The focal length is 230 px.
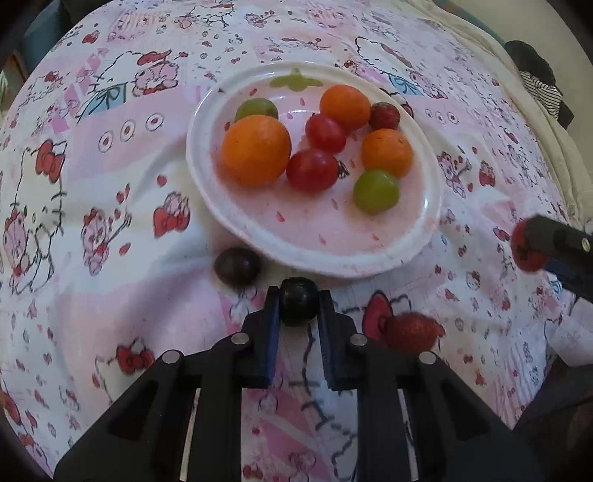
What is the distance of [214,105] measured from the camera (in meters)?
0.136

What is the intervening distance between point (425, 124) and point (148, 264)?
262mm

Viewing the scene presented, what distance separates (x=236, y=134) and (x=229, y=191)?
0.034 m

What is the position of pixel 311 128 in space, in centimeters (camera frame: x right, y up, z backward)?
(1.0, 8.0, -15.3)

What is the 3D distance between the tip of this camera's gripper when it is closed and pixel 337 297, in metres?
0.024

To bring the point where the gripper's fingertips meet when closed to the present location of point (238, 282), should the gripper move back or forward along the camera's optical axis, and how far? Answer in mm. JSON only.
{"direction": "back", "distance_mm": 19}

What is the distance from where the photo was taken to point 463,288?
15.0 cm

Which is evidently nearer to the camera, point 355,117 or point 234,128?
point 234,128

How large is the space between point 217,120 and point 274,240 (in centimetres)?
9.9

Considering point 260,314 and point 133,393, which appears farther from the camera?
point 260,314

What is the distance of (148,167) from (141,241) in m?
0.052

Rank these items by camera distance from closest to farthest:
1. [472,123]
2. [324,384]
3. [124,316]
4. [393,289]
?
[124,316] < [324,384] < [393,289] < [472,123]

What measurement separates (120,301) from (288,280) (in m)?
0.093

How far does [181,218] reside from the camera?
0.116 m

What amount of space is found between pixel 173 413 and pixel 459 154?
29.1cm

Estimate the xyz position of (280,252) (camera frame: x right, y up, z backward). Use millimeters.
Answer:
(-8, -7, -111)

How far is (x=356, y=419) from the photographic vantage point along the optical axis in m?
0.096

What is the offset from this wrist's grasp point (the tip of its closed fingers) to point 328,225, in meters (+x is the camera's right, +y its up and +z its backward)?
(0.020, 0.043, -0.018)

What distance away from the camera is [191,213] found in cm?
11.7

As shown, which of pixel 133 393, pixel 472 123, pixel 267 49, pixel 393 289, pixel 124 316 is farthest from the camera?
pixel 472 123

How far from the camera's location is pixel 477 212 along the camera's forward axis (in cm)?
18.6

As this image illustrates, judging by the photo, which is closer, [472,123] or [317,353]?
[317,353]

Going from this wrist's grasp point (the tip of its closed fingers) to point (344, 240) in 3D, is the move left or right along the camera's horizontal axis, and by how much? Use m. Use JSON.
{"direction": "right", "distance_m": 0.030}

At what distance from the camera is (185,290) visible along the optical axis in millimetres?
110

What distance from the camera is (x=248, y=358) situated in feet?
0.228

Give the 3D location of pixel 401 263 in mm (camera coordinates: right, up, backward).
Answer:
(61, -15, -124)

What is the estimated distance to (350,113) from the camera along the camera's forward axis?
0.513 ft
